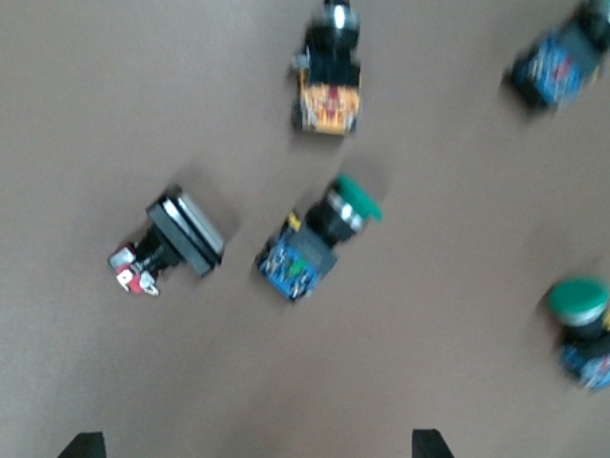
**Depth of point (578, 172) minus depth of point (79, 167)?
A: 3.2 centimeters B: 6.6 centimeters**
B

**Is it point (101, 329) or point (452, 331) that's farther from the camera?
A: point (452, 331) B: point (101, 329)**
A

**Give me the range from the camera to point (347, 316).
A: 69.1 centimeters B: 135.0 centimeters C: 263.9 centimeters D: 35.3 centimeters**
D

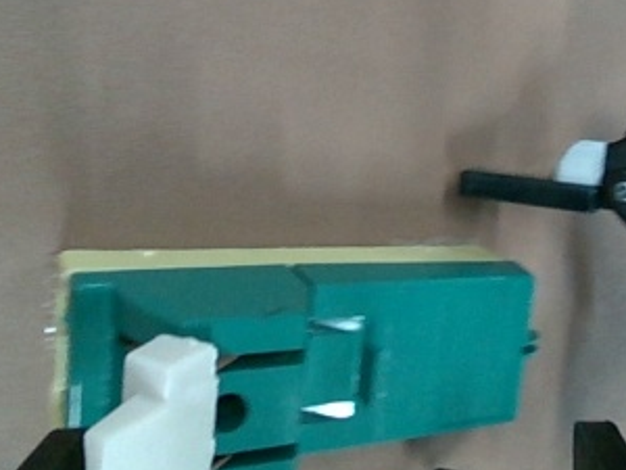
**Give me the range from the camera to point (441, 412).
A: 13.9 centimeters B: 5.8 centimeters C: 21.6 centimeters D: 9.0 centimeters**
C

